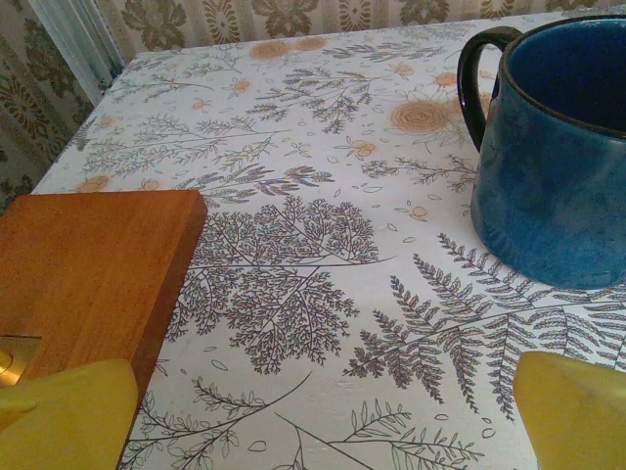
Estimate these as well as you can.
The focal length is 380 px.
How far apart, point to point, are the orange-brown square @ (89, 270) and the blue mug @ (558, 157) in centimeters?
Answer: approx. 21.3 centimeters
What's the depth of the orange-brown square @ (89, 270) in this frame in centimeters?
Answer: approx. 19.3 centimeters
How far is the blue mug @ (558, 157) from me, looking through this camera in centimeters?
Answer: approx. 12.7 centimeters
